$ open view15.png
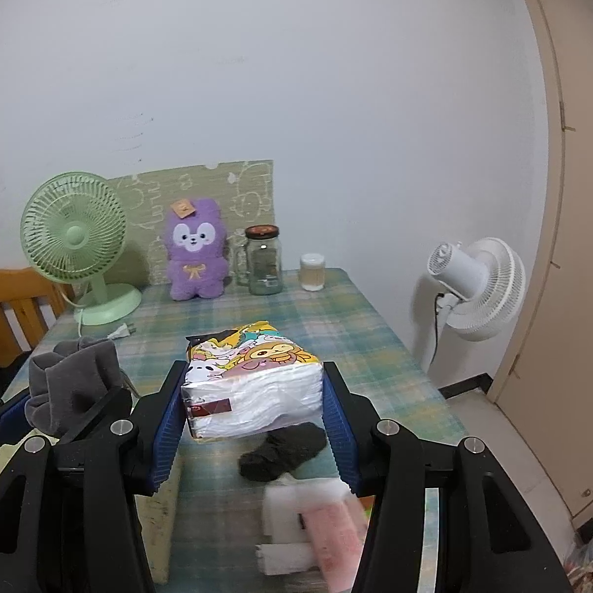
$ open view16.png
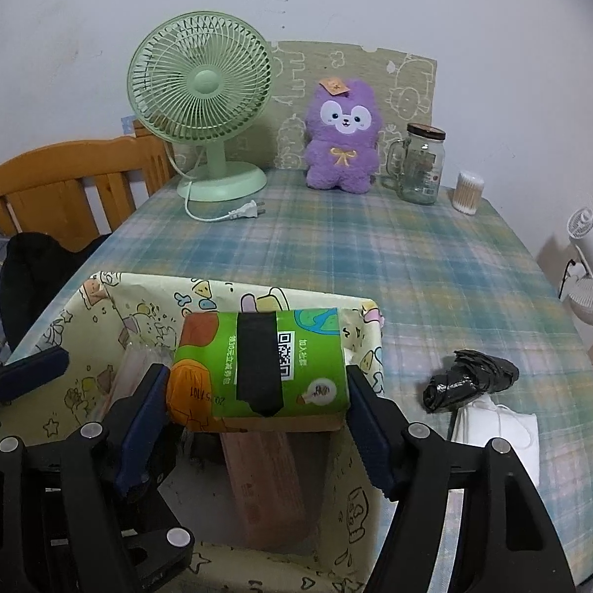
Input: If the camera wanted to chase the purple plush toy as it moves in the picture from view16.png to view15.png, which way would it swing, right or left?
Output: left
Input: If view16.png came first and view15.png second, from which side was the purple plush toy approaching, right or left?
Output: right
